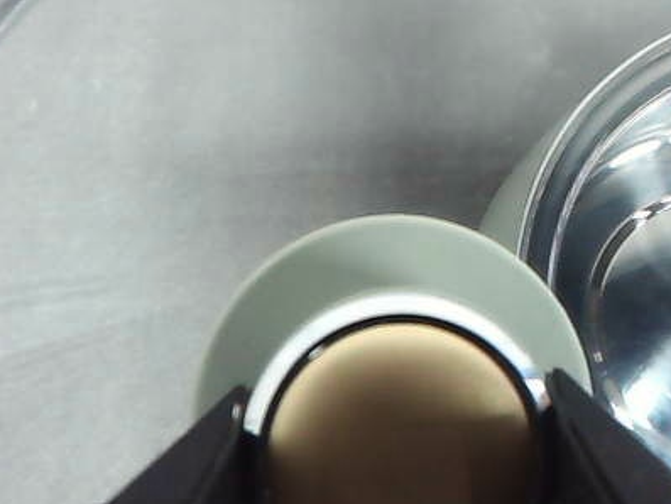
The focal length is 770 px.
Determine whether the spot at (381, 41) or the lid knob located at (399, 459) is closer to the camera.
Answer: It looks like the lid knob located at (399, 459) is nearer.
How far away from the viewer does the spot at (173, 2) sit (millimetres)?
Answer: I'd estimate 456 millimetres.
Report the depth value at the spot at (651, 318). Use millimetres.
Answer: Its depth is about 370 millimetres.
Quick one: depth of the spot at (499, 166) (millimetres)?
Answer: I'd estimate 426 millimetres.
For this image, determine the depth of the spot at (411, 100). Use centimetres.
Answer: 43.6 centimetres, roughly.
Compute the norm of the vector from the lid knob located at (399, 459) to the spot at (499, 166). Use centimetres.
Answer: About 35.5 centimetres apart.
